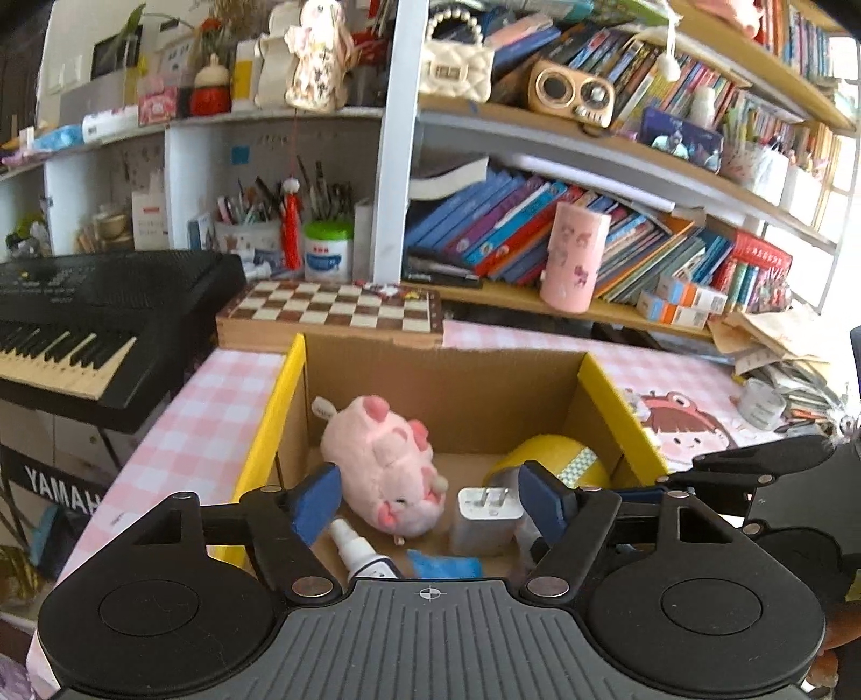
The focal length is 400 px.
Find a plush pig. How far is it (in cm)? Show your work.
Position in the image: (393, 484)
Endpoints: (357, 398), (411, 537)
Size in pixels = sqrt((411 - 357)^2 + (537 - 398)^2) = 149 px
Physical size: about 10.2 cm
Distance from the camera = focal length * physical size / size in pixels = 400 * 10.2 / 149 = 27.4 cm
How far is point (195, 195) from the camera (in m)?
0.619
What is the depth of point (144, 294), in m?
0.469
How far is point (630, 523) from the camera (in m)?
0.082
